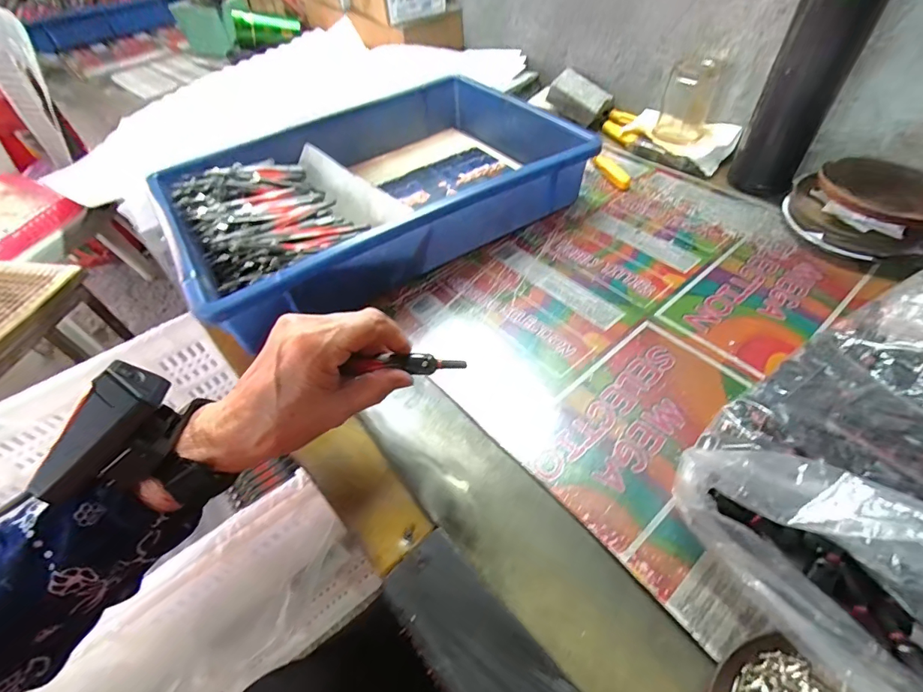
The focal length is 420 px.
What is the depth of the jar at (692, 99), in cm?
52.7
